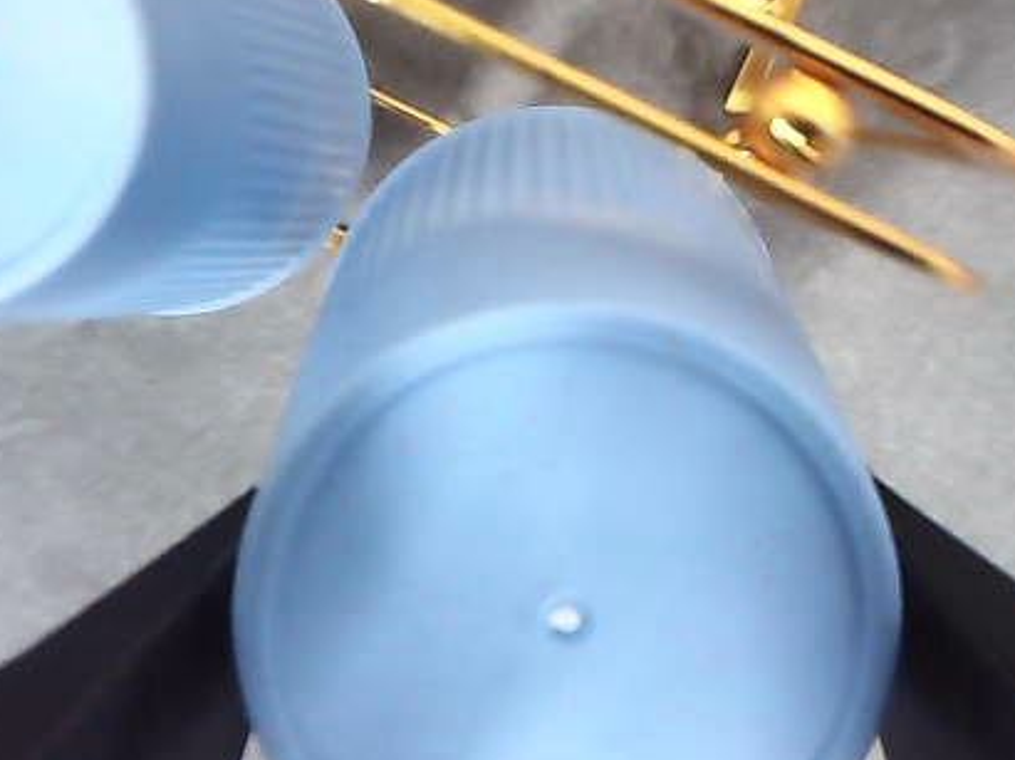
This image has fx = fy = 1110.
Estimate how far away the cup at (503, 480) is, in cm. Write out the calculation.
Actual size: about 4.9 cm
Opposite edges: (268, 480), (870, 480)
Apparent size = 870 - 268 = 602 px
Depth = focal length * actual size / apparent size = 1110 * 4.9 / 602 = 9.0 cm
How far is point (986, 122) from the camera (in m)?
0.267
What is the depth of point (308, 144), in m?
0.182
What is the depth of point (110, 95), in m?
0.123
